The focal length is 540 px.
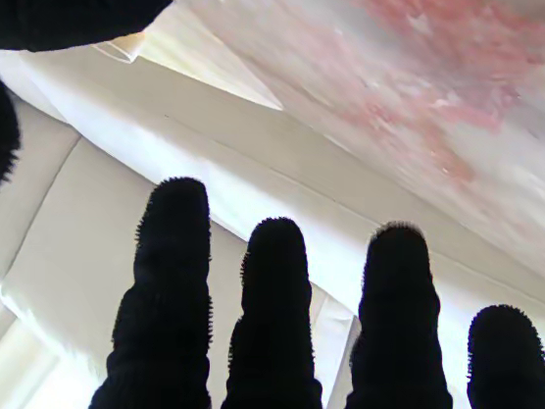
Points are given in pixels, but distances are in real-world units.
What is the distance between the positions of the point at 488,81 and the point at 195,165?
431mm

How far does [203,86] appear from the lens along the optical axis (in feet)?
2.065

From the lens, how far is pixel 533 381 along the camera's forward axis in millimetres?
128

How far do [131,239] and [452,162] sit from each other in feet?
1.246

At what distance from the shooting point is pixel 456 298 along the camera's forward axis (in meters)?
0.481

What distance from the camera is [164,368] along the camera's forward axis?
111 mm

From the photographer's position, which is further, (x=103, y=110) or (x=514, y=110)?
(x=103, y=110)

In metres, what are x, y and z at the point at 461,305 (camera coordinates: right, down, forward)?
(0.163, 0.087, 0.479)

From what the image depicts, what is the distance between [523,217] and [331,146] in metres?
0.243

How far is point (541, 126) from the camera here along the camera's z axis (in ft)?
0.684

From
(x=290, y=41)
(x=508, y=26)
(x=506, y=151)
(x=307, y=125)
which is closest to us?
(x=508, y=26)

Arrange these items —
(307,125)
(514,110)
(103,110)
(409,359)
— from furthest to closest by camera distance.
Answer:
(103,110), (307,125), (514,110), (409,359)

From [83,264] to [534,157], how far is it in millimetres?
496

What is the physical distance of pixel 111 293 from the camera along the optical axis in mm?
579

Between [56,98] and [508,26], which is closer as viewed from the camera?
[508,26]

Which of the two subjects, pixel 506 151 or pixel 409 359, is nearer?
pixel 409 359

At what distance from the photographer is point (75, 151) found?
0.664m

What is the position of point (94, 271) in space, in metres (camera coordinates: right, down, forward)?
(-0.200, 0.074, 0.595)

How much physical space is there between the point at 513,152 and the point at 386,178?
0.277 m

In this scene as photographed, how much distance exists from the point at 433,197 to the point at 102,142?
15.80 inches

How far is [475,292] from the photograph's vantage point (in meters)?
0.479

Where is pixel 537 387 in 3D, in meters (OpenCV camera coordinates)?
(0.060, 0.042, 0.127)

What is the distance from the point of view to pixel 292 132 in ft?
1.880
